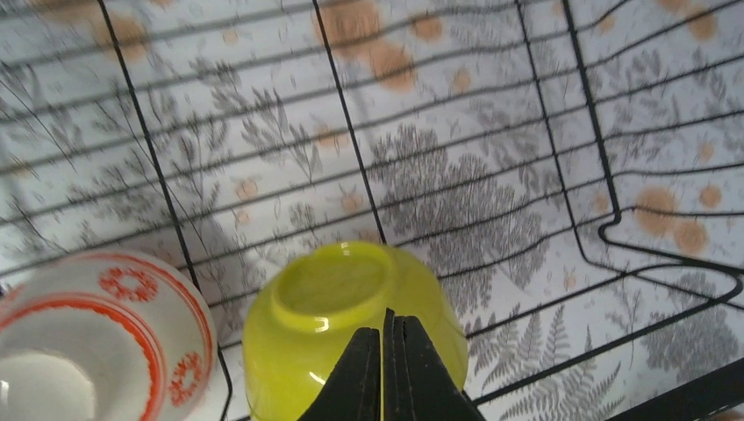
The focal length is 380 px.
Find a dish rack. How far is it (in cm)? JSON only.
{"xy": [724, 395], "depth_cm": 31.5}
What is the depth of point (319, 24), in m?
0.252
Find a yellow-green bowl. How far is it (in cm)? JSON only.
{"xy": [329, 296], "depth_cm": 17.1}
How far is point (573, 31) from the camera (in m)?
0.286
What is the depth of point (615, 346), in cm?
29.9
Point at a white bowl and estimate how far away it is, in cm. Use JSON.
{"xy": [110, 341], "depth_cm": 16.8}
